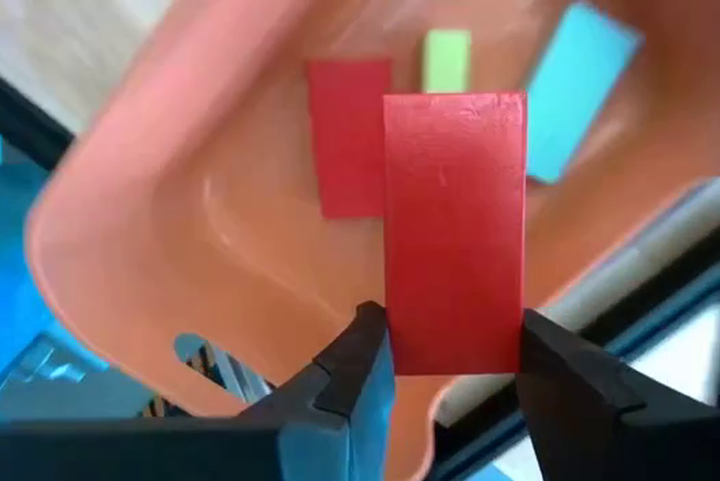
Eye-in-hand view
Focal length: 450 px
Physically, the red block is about 2.3 inches in length.
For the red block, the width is 1.1 inches.
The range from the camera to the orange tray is 6.6 inches.
